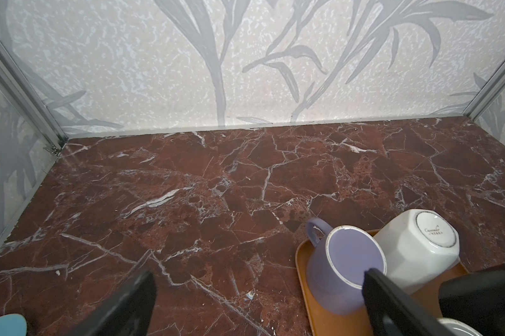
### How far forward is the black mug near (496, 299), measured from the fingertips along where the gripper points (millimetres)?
62 millimetres

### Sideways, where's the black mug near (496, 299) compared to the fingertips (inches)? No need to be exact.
9 inches right

